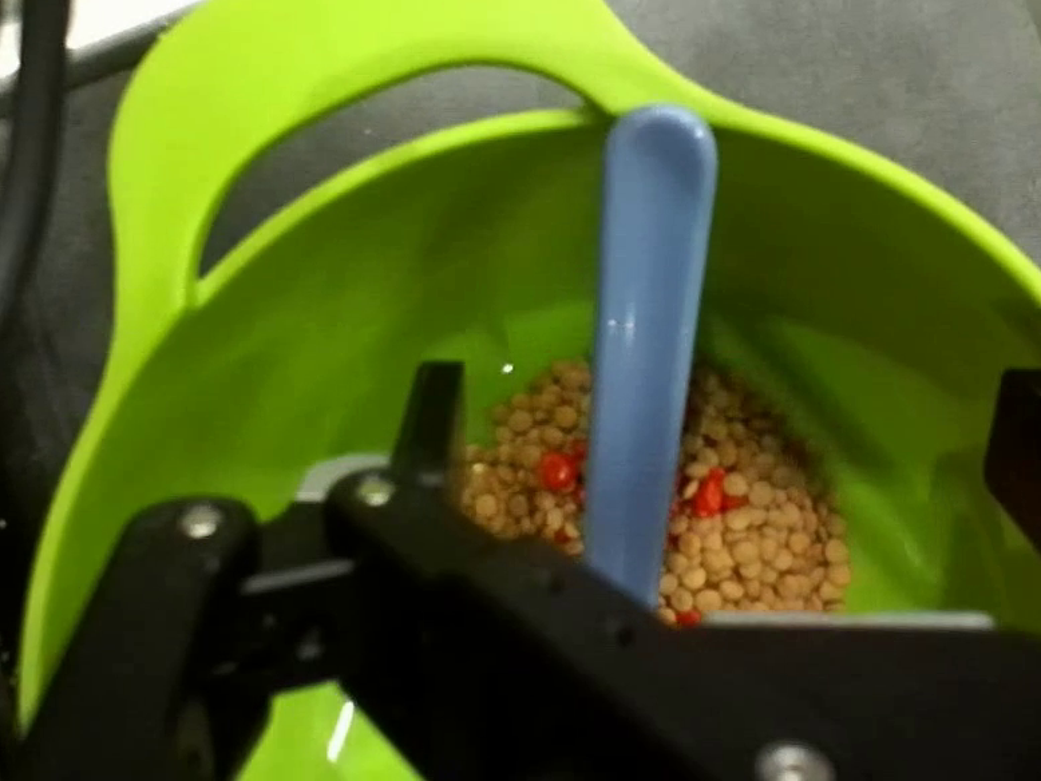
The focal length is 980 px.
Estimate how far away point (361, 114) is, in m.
0.245
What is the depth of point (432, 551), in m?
0.100
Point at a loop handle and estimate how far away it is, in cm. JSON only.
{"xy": [351, 19], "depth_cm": 16.1}
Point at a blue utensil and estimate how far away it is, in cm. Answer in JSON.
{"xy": [652, 340], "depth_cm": 16.5}
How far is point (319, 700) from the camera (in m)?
0.212
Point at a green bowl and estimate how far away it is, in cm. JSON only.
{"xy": [337, 301], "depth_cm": 19.1}
